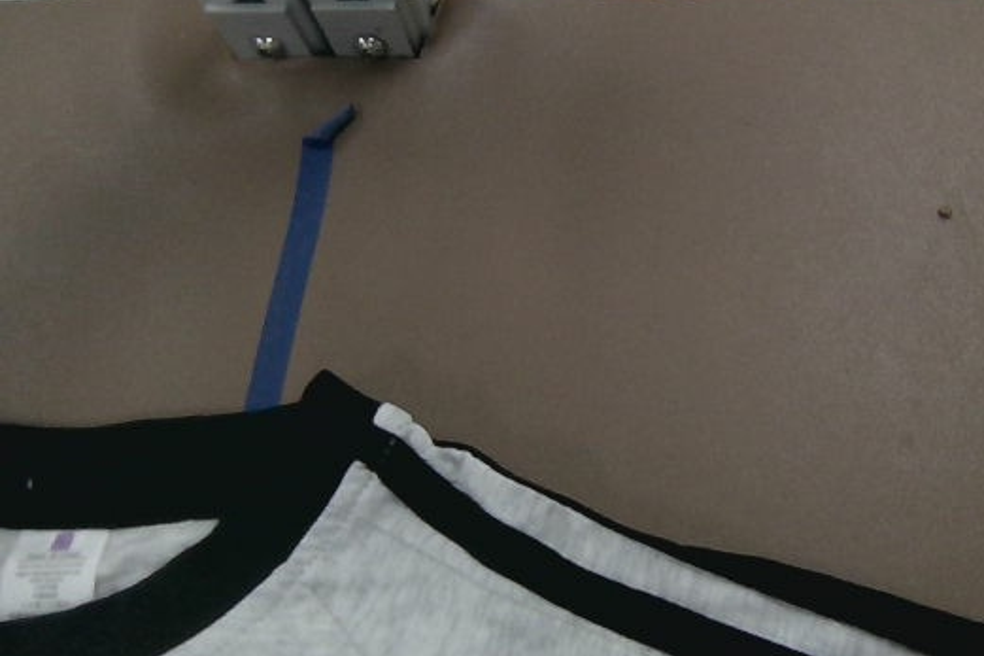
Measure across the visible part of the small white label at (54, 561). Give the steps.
Real span ≈ 2.1 cm
Endpoints: (54, 530), (54, 611)
Apparent span = 611 - 530 = 81 px
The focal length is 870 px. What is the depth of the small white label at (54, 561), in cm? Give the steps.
Distance = focal length · real span / apparent span = 870 · 2.1 / 81 = 22.6 cm
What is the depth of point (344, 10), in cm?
25.8
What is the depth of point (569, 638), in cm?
21.0
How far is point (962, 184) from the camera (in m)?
0.249
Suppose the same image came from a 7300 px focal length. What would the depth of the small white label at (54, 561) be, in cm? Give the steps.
Distance = focal length · real span / apparent span = 7300 · 2.1 / 81 = 189.3 cm
